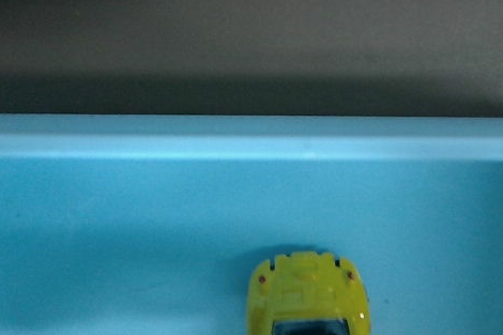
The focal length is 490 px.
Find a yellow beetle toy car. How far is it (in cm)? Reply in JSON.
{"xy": [306, 305], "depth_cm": 17.8}
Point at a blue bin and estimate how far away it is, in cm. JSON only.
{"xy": [94, 245], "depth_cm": 20.4}
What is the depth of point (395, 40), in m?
0.192
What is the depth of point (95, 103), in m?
0.197
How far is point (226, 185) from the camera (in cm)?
20.0
